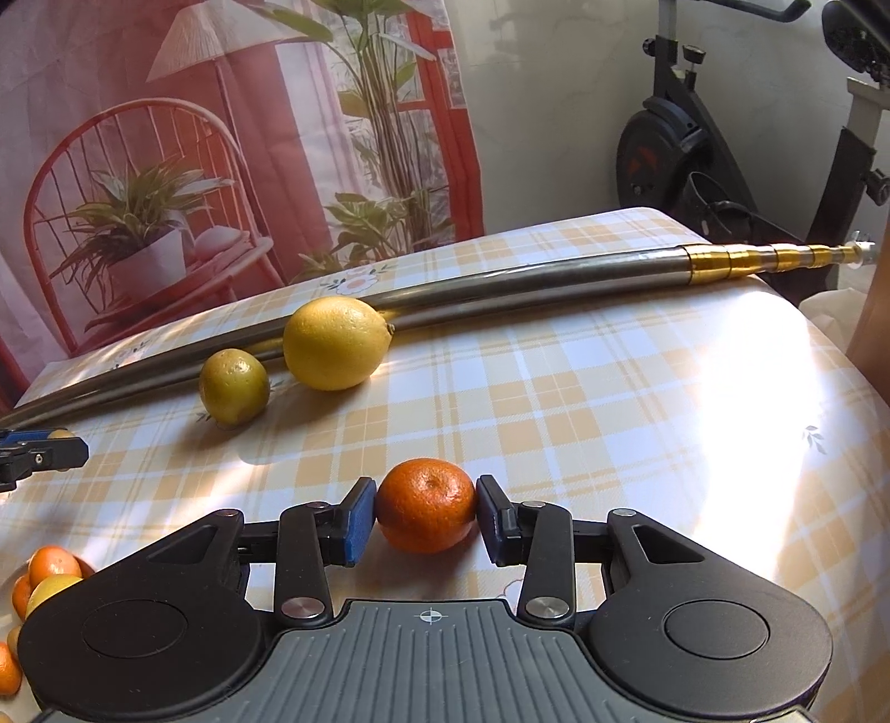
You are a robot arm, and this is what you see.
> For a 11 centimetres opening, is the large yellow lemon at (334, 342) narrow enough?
yep
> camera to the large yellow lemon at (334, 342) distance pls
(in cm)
22.0
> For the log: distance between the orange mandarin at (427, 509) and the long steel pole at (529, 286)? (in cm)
17.8
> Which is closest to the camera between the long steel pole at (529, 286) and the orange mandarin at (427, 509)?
orange mandarin
